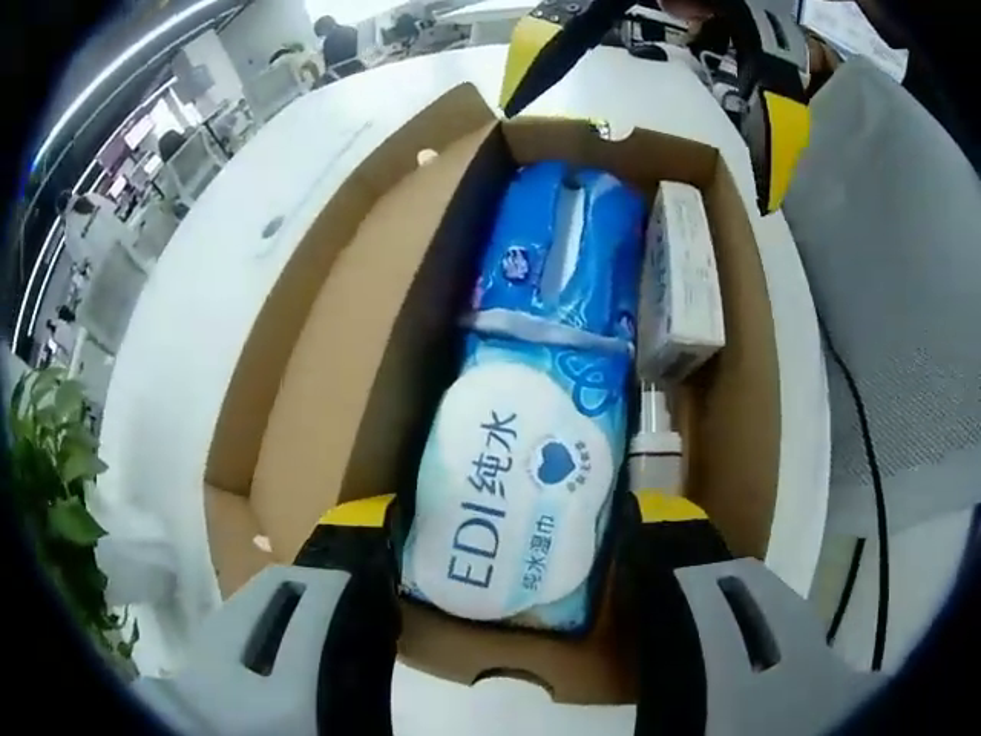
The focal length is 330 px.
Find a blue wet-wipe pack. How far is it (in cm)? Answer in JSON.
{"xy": [526, 443], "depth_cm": 12.2}
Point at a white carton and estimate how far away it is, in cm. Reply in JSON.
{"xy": [682, 328], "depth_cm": 13.3}
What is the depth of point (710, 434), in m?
0.14
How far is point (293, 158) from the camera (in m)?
0.40
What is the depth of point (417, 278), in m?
0.13
